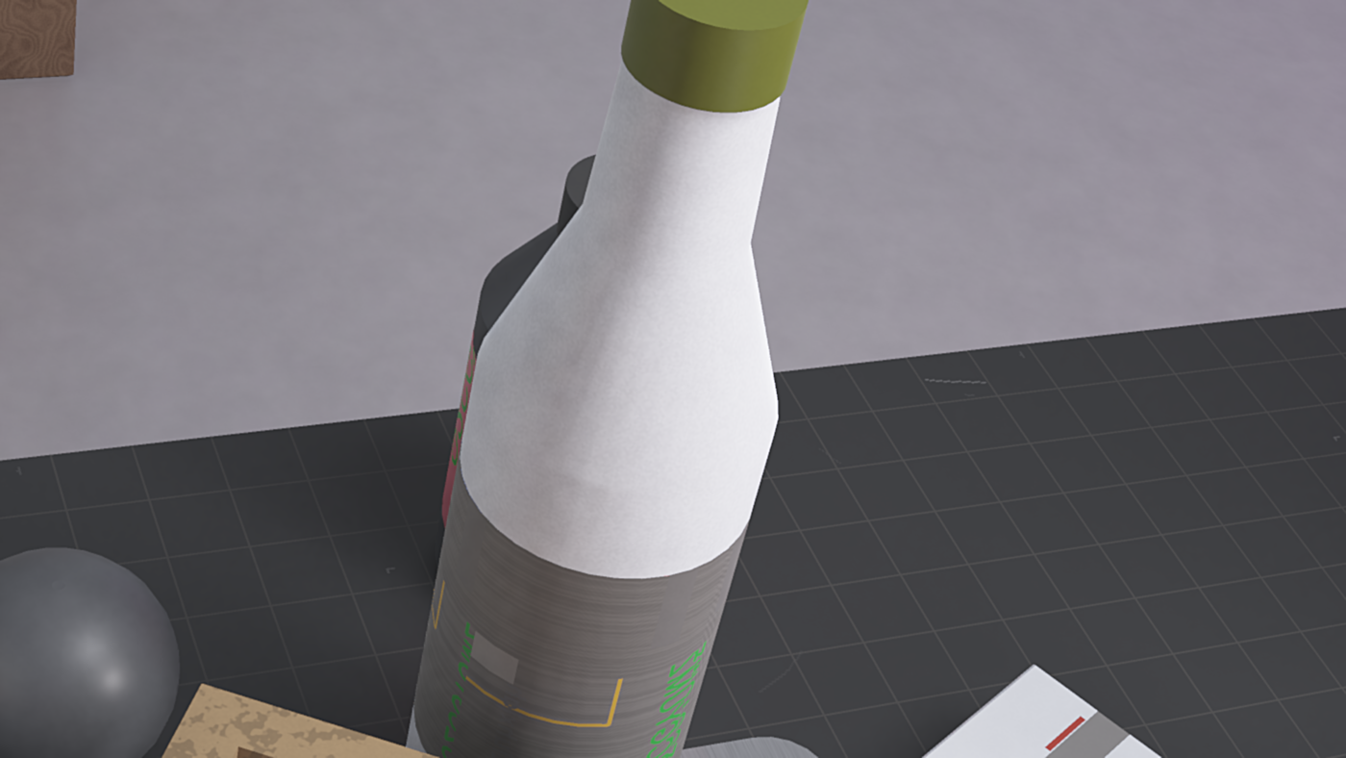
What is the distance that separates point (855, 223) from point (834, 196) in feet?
0.12

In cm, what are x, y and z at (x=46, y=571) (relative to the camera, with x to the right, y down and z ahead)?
(-13.5, 4.1, 53.4)

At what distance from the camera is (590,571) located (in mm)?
476

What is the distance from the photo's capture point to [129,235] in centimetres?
191.0

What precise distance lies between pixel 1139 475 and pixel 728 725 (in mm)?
169

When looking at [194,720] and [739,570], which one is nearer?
[194,720]

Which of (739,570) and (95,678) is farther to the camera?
(739,570)

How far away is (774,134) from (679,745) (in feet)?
5.51

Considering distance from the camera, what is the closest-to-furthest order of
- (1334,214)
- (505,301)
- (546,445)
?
(546,445) → (505,301) → (1334,214)

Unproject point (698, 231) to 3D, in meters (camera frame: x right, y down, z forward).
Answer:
(0.005, -0.026, 0.442)

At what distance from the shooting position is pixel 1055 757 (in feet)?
1.92

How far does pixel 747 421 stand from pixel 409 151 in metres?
1.62

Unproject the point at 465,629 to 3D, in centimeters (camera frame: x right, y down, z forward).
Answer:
(-4.2, 5.1, 50.3)

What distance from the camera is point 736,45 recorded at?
1.370ft

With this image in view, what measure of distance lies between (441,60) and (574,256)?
1.75 m

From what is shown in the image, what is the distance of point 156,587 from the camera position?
60.9 centimetres

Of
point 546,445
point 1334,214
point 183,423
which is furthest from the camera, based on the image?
point 1334,214

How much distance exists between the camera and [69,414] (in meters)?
1.75

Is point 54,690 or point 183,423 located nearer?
point 54,690

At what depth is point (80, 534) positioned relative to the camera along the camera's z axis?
0.62 m

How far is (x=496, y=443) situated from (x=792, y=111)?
177.0 cm

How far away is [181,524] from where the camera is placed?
0.63 metres

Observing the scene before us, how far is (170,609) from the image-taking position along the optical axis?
0.60 metres
